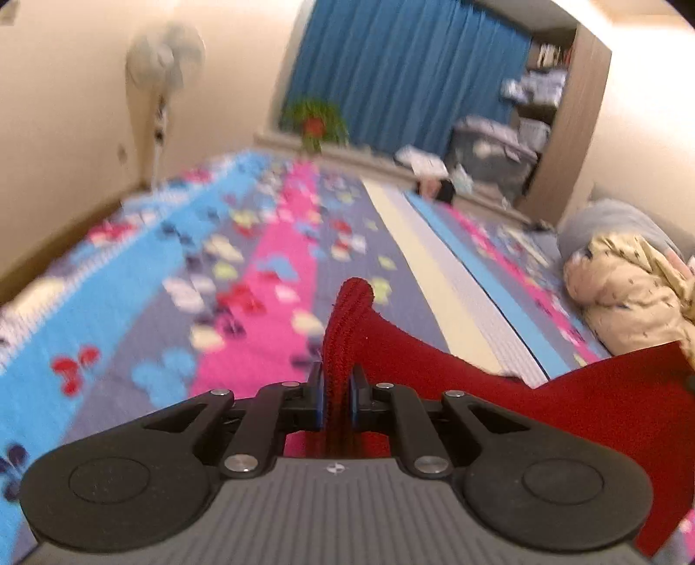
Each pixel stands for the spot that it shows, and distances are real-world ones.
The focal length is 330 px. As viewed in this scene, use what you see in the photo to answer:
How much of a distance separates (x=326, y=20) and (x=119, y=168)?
184.8 cm

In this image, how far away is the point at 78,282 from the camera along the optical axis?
1.077ft

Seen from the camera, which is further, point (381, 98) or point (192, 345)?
point (381, 98)

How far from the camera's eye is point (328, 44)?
196.1cm

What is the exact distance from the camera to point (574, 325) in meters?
0.752

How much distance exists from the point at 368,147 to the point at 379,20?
1.116 metres

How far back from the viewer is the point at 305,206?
0.862 m

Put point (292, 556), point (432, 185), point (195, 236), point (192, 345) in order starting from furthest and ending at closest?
point (432, 185) > point (195, 236) > point (192, 345) > point (292, 556)

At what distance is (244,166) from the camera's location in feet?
3.492

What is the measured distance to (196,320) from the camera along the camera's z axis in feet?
1.192

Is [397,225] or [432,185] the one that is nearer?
[397,225]

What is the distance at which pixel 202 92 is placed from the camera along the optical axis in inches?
60.40

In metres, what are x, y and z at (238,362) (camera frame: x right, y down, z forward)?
(-0.106, 0.076, 0.328)

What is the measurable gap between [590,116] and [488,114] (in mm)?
919

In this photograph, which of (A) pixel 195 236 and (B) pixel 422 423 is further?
(A) pixel 195 236

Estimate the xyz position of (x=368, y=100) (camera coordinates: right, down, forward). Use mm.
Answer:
(240, -1482, 2208)

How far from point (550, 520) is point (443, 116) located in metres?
2.772

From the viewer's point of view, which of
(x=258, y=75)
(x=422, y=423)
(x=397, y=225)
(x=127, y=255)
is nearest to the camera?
(x=422, y=423)

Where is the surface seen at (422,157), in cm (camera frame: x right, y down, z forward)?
(58.7, -92.6, 205.9)

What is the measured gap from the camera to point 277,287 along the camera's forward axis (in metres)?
0.481

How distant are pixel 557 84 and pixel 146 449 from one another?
2.839 m

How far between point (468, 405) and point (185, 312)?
36.1 centimetres

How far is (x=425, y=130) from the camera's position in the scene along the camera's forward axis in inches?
91.08
